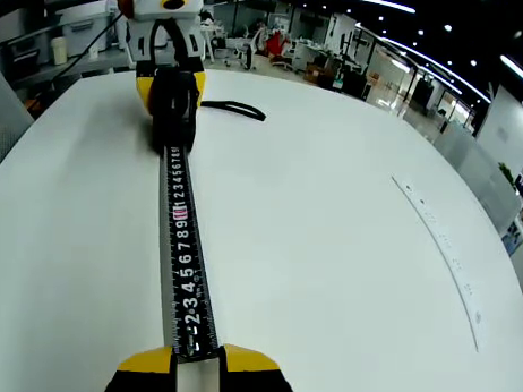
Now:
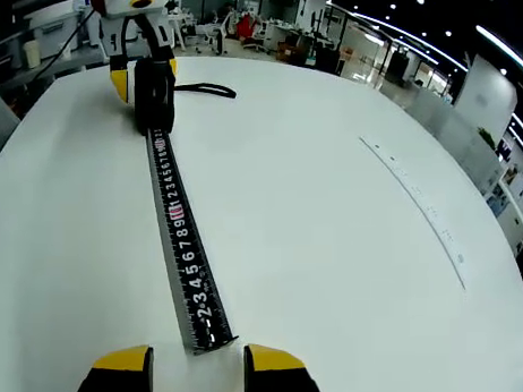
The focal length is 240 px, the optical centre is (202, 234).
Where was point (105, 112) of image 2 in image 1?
[126, 120]
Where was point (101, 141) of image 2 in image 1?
[116, 151]
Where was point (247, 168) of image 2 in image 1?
[268, 198]
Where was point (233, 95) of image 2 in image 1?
[262, 117]
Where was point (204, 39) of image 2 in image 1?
[234, 53]
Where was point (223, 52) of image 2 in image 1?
[252, 68]
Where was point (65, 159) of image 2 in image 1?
[76, 167]
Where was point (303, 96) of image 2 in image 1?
[331, 122]
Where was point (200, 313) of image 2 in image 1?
moved
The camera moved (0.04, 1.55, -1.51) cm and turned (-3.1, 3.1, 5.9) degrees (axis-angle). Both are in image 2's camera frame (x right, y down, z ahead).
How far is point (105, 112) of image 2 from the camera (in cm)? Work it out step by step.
In image 1: (126, 120)
Lens distortion: too large to triangulate
Estimated depth ~ 29.8 cm
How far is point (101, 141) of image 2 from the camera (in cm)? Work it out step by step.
In image 1: (116, 151)
Lens distortion: too large to triangulate
Estimated depth ~ 25.2 cm
